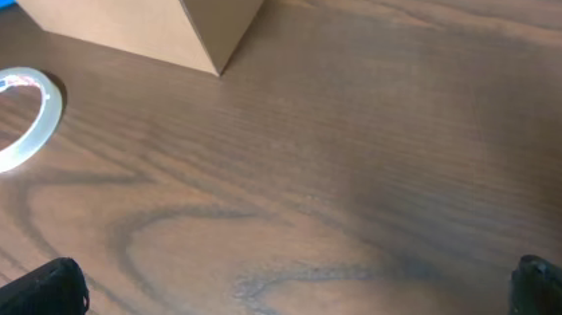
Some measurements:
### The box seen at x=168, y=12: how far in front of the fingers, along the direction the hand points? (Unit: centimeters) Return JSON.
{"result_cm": 22.4}

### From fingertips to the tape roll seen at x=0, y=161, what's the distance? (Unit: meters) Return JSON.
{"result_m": 0.321}

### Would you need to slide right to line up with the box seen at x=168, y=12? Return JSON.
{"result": false}

